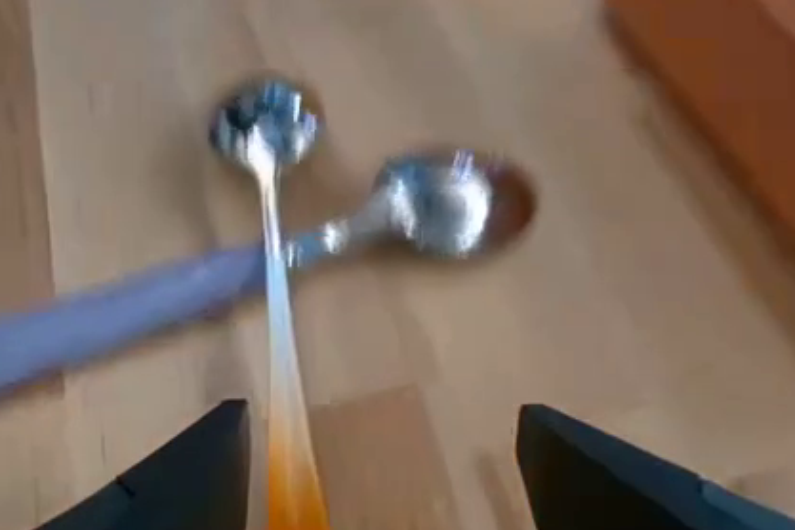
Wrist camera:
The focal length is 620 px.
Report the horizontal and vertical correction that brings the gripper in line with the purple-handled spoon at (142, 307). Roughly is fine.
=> Shift it 2 inches to the left and 0 inches up.
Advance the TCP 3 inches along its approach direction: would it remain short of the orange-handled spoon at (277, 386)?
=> No
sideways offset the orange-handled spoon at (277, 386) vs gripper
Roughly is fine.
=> Should be 1 inch to the left.
